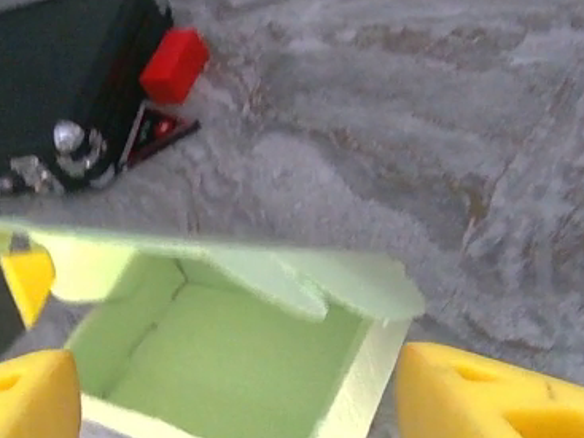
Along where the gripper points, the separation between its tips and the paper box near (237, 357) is 18.2 cm.
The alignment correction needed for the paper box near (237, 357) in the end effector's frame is 0.3 cm right and 17.4 cm down.
